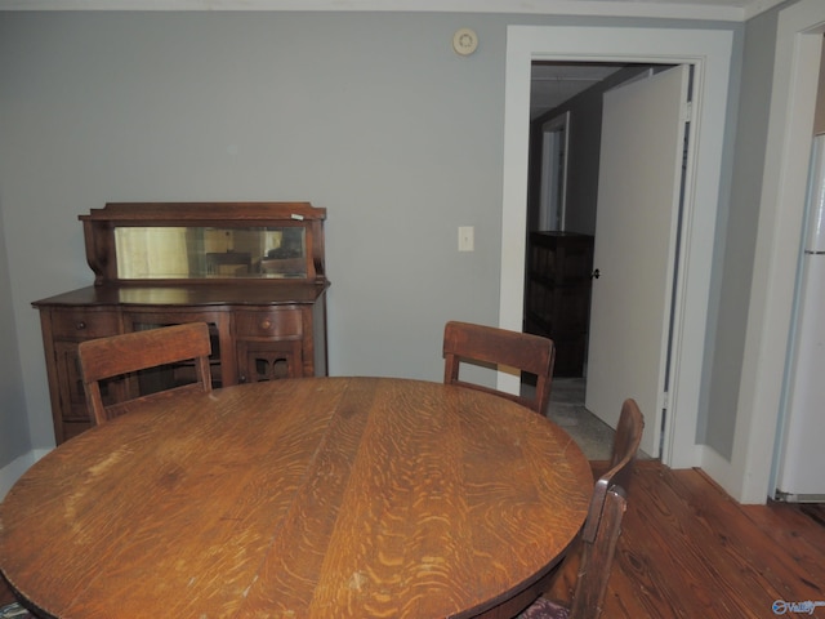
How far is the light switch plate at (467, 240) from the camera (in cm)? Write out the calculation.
Endpoints: (466, 225), (466, 252)
True size: about 12.5 cm
Size in the image = 252 - 225 = 27 px
Focal length: about 570 px
Distance from the camera = focal length * true size / size in the image = 570 * 12.5 / 27 = 263.9 cm
